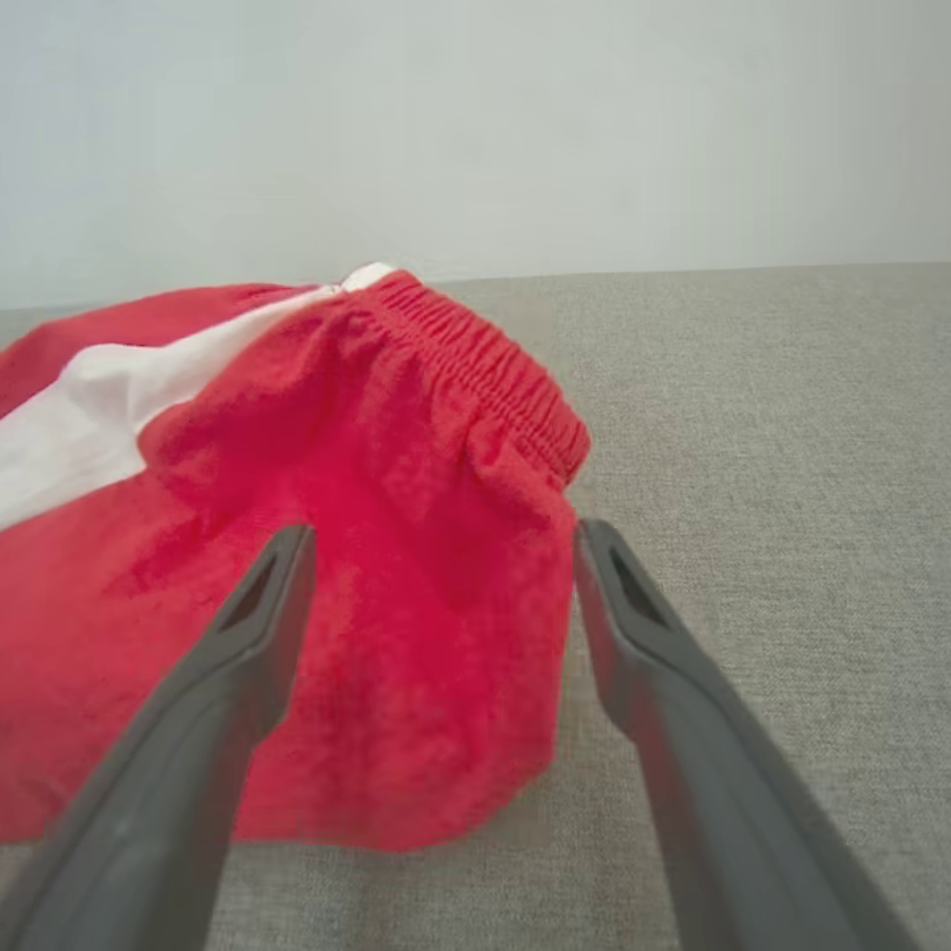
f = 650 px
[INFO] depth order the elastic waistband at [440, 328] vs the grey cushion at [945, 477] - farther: the grey cushion
